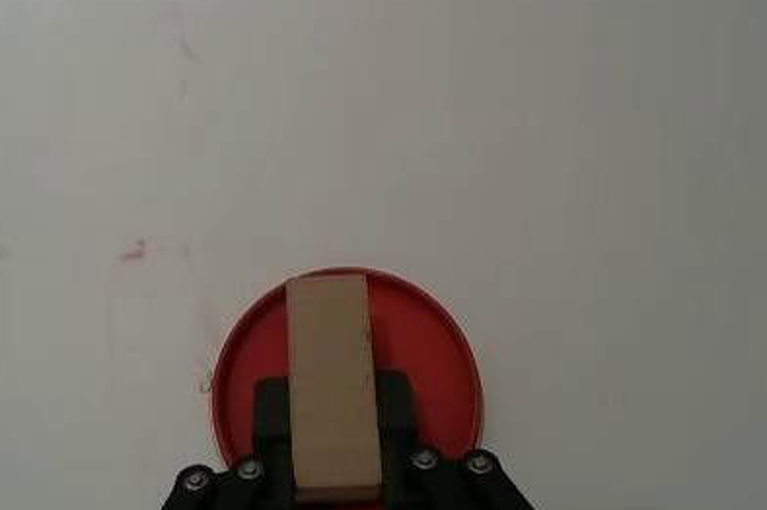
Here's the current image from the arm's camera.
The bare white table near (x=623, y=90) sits 24.1 centimeters from the camera.
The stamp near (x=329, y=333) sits 16.9 centimeters from the camera.
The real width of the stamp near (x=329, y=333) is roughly 1.8 centimeters.
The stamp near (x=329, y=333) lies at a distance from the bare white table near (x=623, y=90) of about 13.5 centimeters.
